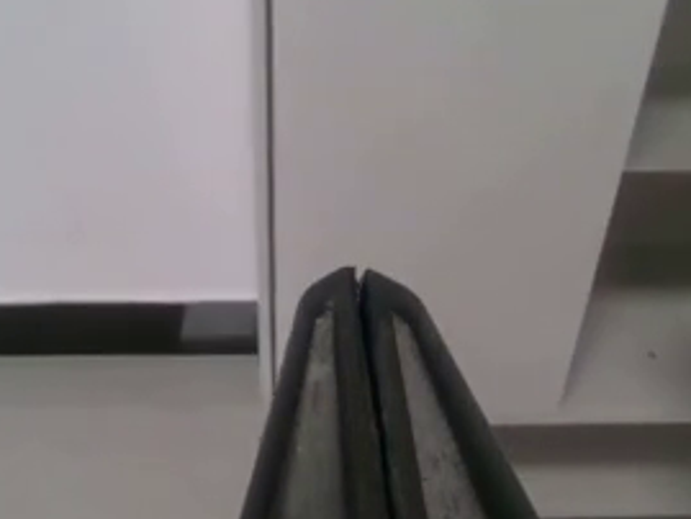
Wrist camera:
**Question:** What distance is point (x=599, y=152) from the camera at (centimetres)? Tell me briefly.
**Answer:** Point (x=599, y=152) sits about 51 centimetres away.

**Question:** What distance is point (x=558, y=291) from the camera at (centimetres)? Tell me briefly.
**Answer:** Point (x=558, y=291) sits about 56 centimetres away.

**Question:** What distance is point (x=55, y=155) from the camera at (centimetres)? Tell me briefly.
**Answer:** Point (x=55, y=155) sits about 72 centimetres away.

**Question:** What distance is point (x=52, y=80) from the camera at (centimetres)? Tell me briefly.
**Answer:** Point (x=52, y=80) sits about 69 centimetres away.

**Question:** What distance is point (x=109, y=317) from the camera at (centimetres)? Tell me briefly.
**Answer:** Point (x=109, y=317) sits about 79 centimetres away.

